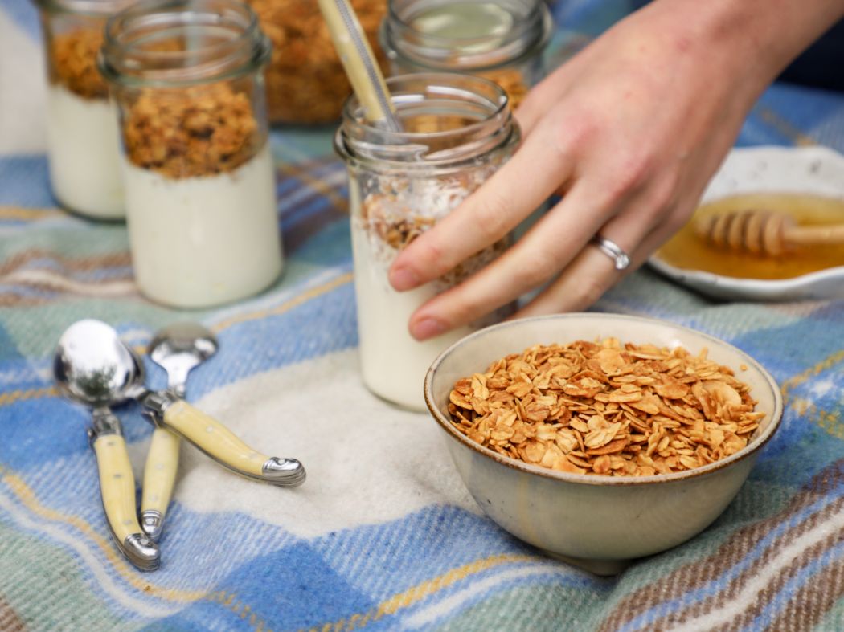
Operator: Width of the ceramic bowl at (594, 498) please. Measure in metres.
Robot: I'd say 0.104 m.
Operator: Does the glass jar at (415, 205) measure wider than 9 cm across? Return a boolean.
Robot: False
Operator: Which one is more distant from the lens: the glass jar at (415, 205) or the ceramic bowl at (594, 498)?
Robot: I think the glass jar.
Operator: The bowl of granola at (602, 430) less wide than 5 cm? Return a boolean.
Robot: False
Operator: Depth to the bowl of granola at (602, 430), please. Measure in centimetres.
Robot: The camera is 55.4 cm from the bowl of granola at (602, 430).
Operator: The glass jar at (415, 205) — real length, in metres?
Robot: It measures roughly 0.127 m.
